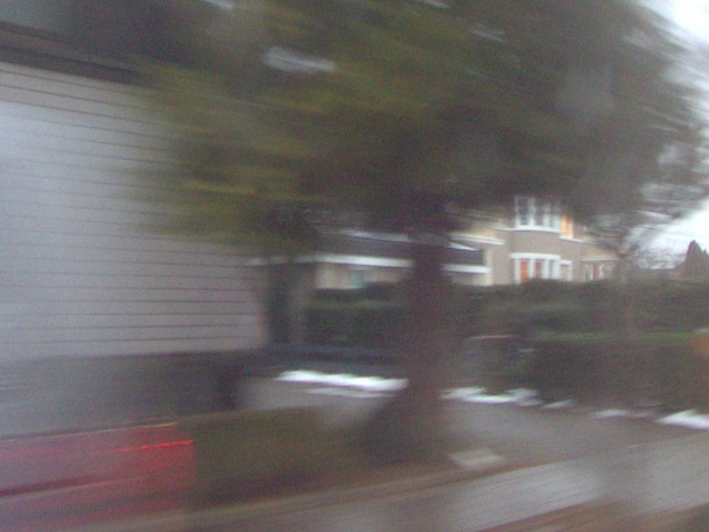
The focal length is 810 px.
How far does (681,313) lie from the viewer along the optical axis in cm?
1497

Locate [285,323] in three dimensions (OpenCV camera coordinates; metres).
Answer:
(-1.73, 1.39, 20.23)

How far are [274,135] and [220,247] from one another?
2.70ft

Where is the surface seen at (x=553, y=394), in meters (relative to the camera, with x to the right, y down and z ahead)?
(2.95, 1.82, 11.85)

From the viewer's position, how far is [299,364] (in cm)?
1632

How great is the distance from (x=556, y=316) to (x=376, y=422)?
9681mm

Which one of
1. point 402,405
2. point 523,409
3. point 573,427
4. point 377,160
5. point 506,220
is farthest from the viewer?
point 523,409

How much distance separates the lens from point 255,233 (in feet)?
18.1

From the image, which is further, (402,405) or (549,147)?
(402,405)

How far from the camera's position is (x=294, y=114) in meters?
5.15

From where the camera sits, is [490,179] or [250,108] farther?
[490,179]

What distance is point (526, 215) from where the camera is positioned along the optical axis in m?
8.32

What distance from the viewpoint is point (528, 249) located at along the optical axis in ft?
139

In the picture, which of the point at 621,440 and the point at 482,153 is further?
the point at 621,440

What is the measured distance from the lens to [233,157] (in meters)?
5.37

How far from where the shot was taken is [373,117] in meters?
4.98

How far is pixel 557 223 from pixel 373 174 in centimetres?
152

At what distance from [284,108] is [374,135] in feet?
2.18

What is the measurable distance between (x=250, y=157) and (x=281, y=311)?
14.9 m

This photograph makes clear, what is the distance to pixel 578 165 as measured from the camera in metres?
5.21

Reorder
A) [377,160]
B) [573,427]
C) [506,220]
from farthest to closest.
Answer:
[573,427] → [506,220] → [377,160]

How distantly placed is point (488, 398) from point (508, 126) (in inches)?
287

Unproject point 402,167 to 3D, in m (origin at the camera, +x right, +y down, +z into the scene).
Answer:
(0.31, -0.61, 5.30)
